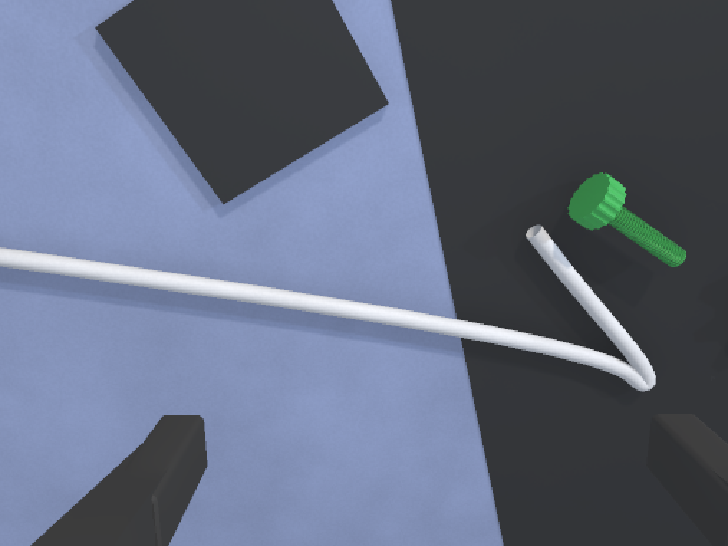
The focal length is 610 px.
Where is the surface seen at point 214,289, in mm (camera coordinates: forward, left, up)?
(169, 42, -5)

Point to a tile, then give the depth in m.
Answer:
(244,59), 0.147 m

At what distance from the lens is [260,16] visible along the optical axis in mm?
143

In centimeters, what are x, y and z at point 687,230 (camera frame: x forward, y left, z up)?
(17.7, -9.3, 1.2)

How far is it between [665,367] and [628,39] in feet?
0.339

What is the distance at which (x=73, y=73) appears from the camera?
0.485ft

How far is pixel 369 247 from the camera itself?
0.566 feet

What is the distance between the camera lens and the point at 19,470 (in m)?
0.196

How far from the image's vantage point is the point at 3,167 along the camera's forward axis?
0.156m

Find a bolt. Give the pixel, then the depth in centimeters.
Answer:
[606,206], 15.7 centimeters

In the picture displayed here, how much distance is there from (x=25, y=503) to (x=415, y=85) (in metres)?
0.184

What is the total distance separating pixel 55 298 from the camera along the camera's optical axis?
0.564 ft

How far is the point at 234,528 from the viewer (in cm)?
21.3

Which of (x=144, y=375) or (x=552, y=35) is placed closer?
(x=552, y=35)

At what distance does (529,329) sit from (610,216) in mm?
46

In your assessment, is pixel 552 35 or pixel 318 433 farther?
pixel 318 433

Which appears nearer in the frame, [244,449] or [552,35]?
[552,35]

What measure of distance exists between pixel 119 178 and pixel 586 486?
184mm

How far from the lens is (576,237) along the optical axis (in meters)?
0.176
